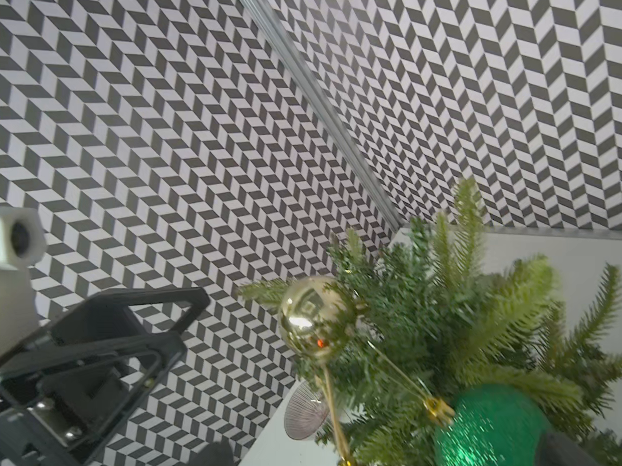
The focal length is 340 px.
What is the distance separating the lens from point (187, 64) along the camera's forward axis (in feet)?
2.226

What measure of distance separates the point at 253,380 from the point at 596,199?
30.09 inches

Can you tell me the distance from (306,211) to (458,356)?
669 mm

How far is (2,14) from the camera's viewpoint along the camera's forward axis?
1.808 feet

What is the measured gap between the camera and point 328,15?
62.7 centimetres

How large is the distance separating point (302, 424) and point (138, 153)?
21.90 inches

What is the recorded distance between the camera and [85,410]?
0.679 feet

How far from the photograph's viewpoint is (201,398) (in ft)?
2.423

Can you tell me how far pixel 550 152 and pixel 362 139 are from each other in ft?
1.317

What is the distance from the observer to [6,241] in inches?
8.52

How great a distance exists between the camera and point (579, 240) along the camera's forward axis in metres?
0.532

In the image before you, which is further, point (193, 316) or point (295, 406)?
point (295, 406)

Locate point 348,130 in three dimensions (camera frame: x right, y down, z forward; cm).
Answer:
(9.5, -22.2, 80.7)

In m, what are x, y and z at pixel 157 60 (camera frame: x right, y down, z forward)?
(-0.263, -0.280, 0.653)

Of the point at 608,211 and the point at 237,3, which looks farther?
the point at 237,3

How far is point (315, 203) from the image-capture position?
0.857 meters

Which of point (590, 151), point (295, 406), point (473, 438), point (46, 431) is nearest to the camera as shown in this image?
point (473, 438)

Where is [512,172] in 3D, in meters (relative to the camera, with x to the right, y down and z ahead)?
(0.354, -0.098, 0.557)

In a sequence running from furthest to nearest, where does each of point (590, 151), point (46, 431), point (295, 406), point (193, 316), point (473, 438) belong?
point (295, 406) → point (590, 151) → point (193, 316) → point (46, 431) → point (473, 438)

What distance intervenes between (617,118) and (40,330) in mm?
606

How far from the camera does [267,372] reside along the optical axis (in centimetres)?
82.3

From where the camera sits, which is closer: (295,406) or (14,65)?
(14,65)

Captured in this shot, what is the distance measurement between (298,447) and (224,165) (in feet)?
1.768
